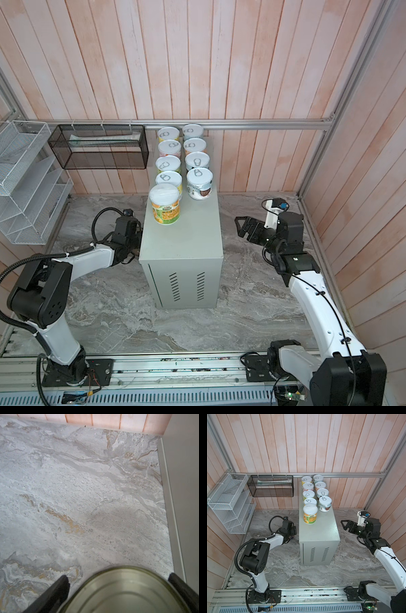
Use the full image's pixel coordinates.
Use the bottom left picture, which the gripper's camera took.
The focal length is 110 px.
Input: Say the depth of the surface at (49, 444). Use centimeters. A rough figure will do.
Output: About 26 centimeters.
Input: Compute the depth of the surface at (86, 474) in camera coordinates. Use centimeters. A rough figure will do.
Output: Close to 22 centimeters.
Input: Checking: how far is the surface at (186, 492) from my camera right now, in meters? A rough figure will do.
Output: That's 0.14 meters.
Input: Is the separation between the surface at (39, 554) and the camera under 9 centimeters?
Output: No
